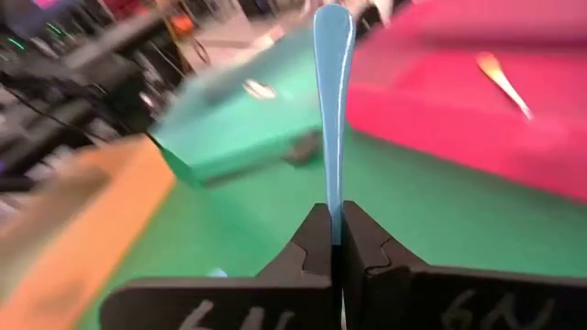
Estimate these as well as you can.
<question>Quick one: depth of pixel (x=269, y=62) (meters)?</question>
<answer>0.500 meters</answer>
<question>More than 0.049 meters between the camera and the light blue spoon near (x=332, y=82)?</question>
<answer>yes</answer>
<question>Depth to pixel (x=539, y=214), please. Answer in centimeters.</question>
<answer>20.0 centimeters</answer>
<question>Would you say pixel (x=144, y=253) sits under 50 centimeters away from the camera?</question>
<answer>yes</answer>
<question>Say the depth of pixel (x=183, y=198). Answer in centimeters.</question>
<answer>38.2 centimeters</answer>
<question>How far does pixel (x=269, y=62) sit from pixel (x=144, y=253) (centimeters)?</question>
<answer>34.4 centimeters</answer>
